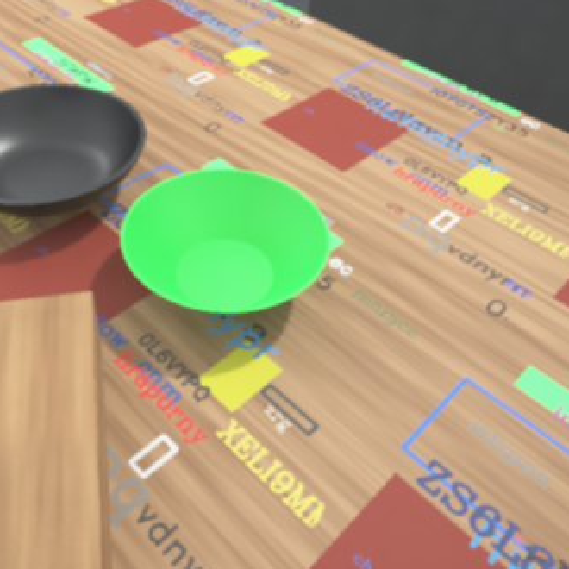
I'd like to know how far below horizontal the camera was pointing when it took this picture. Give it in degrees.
approx. 47 degrees
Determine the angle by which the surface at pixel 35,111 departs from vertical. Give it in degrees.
approx. 37 degrees
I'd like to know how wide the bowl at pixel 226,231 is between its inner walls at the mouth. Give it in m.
approx. 0.090 meters
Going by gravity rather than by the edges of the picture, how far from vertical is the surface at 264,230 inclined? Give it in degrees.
approx. 41 degrees
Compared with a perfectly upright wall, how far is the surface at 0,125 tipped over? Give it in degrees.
approx. 40 degrees
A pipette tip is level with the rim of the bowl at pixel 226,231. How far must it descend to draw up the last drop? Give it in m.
approx. 0.026 meters
